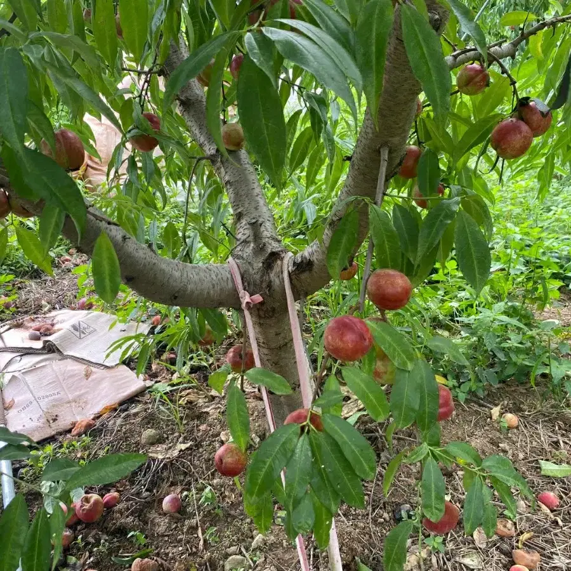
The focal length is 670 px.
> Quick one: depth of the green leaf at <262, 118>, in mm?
674 mm
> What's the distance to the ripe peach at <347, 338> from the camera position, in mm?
808 mm
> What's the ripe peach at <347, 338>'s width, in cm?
5.9 cm
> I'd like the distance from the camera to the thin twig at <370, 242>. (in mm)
847 mm
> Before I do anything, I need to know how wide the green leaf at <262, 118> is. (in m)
0.043 m
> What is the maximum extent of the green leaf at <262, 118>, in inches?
6.2 in
